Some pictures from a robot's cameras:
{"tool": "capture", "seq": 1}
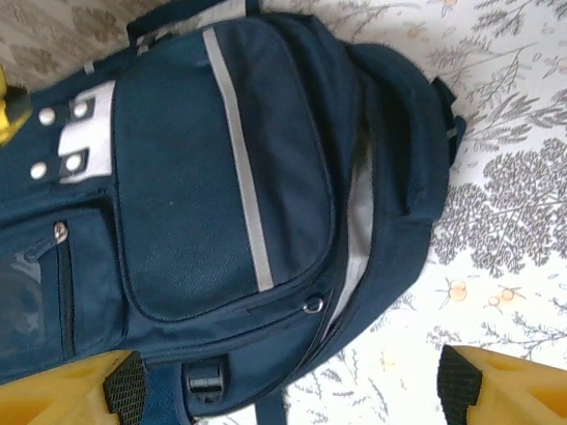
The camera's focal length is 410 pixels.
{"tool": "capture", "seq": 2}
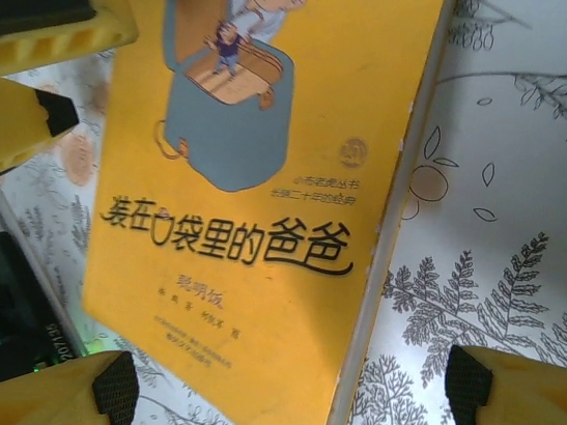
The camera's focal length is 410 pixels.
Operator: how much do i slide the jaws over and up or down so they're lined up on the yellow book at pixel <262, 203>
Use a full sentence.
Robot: The gripper is lined up with the yellow book at pixel <262, 203> once it moves 0.9 cm to the left and 1.4 cm up.
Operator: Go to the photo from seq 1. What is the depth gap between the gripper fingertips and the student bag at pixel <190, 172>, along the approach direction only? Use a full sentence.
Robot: The gripper's remaining advance to be level with the student bag at pixel <190, 172> is 22.0 cm.
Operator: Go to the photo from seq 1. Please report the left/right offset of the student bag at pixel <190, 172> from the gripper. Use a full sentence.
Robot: Measured left/right from the fingertips, the student bag at pixel <190, 172> sits 7.1 cm to the left.
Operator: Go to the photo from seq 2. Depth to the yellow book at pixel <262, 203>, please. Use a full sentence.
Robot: From where the picture was taken, the yellow book at pixel <262, 203> is about 14.5 cm away.
